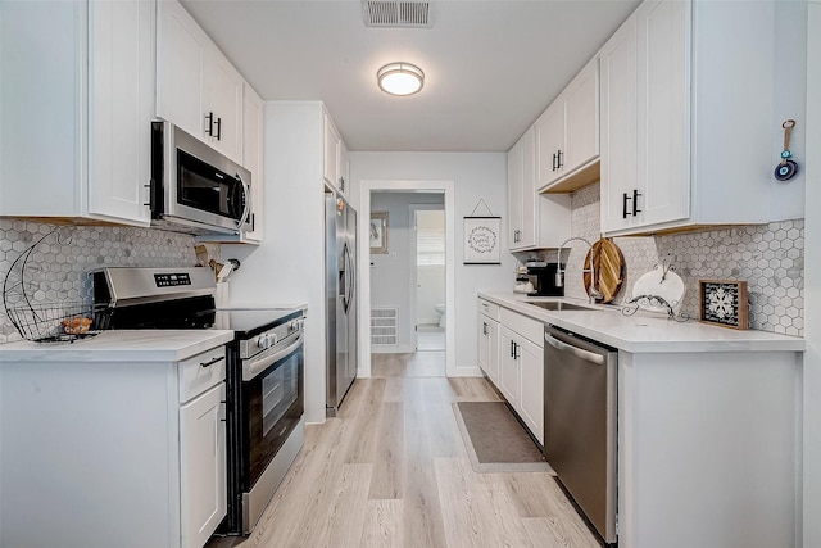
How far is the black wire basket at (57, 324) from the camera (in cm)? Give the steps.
Opposite edges: (7, 319), (95, 312)
Actual size ≈ 32.8 cm
Apparent size = √((95 - 7)² + (319 - 312)²) = 88 px
Focal length ≈ 410 px
Distance = focal length × actual size / apparent size = 410 × 32.8 / 88 = 152.8 cm
